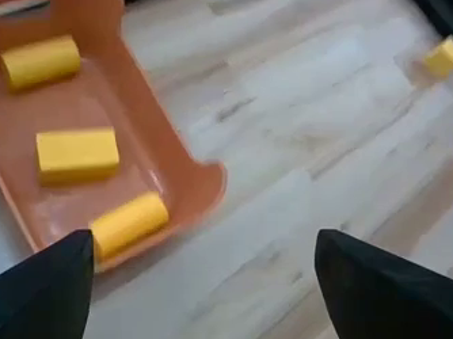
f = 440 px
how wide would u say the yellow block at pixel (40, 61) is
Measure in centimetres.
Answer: 3.0
